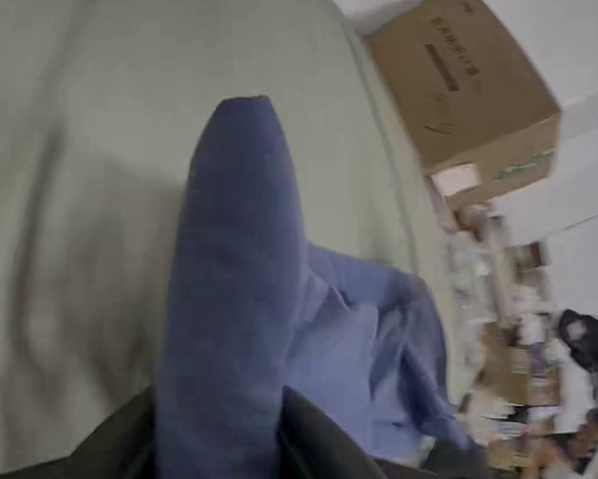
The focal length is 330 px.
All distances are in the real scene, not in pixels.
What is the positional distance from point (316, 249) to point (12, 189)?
19.8cm

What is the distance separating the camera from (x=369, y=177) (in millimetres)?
437

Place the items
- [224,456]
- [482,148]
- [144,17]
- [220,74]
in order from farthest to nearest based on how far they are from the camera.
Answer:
1. [482,148]
2. [220,74]
3. [144,17]
4. [224,456]

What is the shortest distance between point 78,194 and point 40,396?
8.3cm

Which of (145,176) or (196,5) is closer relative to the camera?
(145,176)

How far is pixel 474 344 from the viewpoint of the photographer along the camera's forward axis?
90.1 cm

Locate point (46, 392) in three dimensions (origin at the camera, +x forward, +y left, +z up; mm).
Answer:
(85, 86, -58)

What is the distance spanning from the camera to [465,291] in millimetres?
827

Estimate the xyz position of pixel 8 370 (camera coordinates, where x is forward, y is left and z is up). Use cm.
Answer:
(7.6, 9.6, -4.8)

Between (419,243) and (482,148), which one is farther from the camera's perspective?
(482,148)

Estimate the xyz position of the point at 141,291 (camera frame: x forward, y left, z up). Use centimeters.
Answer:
(12.8, 6.6, -2.3)

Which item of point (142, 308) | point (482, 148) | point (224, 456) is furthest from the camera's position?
point (482, 148)

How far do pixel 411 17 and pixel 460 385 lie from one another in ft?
3.90

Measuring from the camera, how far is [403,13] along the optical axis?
1.04 meters

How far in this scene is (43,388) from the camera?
0.278 feet

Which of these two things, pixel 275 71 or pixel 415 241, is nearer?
pixel 275 71

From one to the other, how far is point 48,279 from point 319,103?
352mm

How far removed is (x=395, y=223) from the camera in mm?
474

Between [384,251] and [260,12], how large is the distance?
12.78 inches

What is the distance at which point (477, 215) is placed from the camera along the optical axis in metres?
1.52

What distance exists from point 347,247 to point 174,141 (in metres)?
0.19

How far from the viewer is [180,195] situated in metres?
0.16

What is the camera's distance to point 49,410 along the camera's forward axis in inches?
3.31
